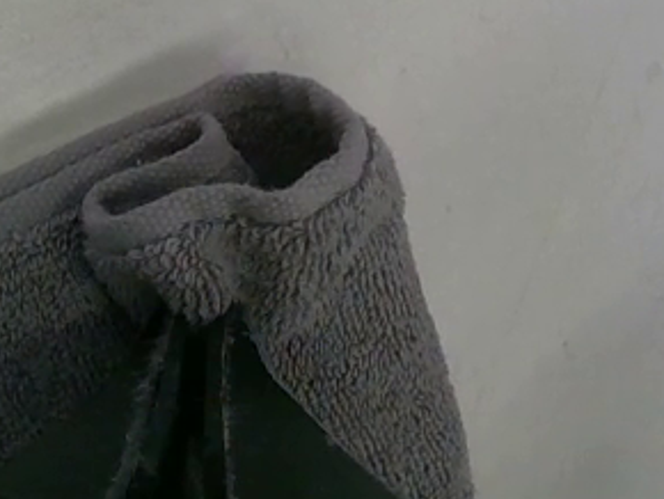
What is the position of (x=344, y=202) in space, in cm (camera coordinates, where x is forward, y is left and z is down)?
(15.1, -0.2, -0.8)

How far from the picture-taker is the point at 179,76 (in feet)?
0.524

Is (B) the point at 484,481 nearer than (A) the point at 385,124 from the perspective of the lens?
No

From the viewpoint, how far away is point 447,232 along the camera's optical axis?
0.217 metres

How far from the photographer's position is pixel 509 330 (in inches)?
9.50

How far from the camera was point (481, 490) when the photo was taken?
0.248 metres

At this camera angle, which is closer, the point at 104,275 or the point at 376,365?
the point at 104,275

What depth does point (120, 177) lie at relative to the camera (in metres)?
0.147

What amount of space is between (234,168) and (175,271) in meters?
0.028

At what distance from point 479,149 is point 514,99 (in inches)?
0.64

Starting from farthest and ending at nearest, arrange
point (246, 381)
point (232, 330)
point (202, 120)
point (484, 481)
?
point (484, 481) → point (202, 120) → point (232, 330) → point (246, 381)

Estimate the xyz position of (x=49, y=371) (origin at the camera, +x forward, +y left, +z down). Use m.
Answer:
(0.150, 0.048, 0.021)

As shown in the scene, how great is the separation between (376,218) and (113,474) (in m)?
0.087

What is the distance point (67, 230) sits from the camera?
0.146m

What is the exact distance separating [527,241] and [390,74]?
6.9 centimetres

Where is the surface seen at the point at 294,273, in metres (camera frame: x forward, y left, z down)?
(0.148, 0.006, 0.004)

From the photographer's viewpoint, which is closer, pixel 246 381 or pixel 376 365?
pixel 246 381

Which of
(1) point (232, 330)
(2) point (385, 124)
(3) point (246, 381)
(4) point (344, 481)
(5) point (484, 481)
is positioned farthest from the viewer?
(5) point (484, 481)

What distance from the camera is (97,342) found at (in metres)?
0.154

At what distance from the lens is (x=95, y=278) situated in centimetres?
15.0

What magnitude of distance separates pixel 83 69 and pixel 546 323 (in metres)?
0.153

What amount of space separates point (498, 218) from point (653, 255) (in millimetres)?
78

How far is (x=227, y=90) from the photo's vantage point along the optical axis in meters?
0.163
